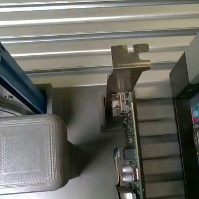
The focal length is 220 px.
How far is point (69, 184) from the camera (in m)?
0.214
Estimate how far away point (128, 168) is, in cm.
14.6
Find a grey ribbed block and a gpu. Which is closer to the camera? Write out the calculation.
Grey ribbed block: at (25, 152), depth ≈ 7.8 cm
Gpu: at (130, 136), depth ≈ 15.8 cm
Depths: 7.8 < 15.8
Answer: grey ribbed block
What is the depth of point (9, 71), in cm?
11.9
